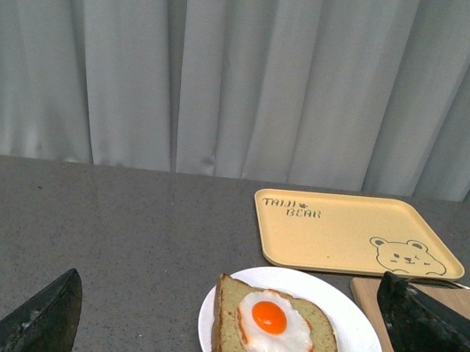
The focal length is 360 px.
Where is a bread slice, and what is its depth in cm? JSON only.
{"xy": [227, 349], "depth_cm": 35.2}
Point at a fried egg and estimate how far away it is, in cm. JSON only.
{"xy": [272, 329], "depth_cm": 36.3}
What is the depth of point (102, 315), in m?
0.433
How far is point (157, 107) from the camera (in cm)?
70.0
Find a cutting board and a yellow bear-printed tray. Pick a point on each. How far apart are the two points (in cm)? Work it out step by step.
Cutting board: pixel (459, 300), depth ≈ 48.3 cm
Yellow bear-printed tray: pixel (312, 231), depth ≈ 61.8 cm
Difference in the image plane ≈ 18.2 cm
Depth difference = 61.8 - 48.3 = 13.5 cm
Distance = √(difference in the image plane² + depth difference²) = √(18.2² + 13.5²) = 22.7 cm
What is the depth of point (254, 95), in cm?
67.0
